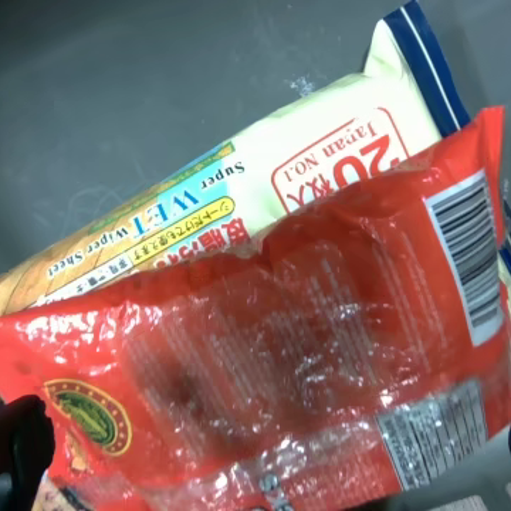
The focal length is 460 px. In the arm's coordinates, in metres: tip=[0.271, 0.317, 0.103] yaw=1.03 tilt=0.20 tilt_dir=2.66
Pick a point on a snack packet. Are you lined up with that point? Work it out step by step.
Snack packet: pixel (286, 369)
Spot straight below the gripper: (280, 353)
Offset right in the picture ≈ 0.002 m
Offset up in the picture ≈ -0.005 m
Picture right, in the arm's axes = (cos(yaw), sin(yaw)) = (cos(1.03), sin(1.03)) = (0.515, 0.857)
Picture up, in the arm's axes = (-sin(yaw), cos(yaw)) = (-0.857, 0.515)
Move = offset right × picture right + offset up × picture up = 0.002 × (0.515, 0.857) + (-0.005) × (-0.857, 0.515) = (0.005, -0.001) m
New position = tip + move = (0.271, 0.317) + (0.005, -0.001) = (0.276, 0.316) m
Distance to move = √(0.005² + (-0.001)²) = 0.005 m
Lined up (within 0.02 m)? 0.005 < 0.02, so yes
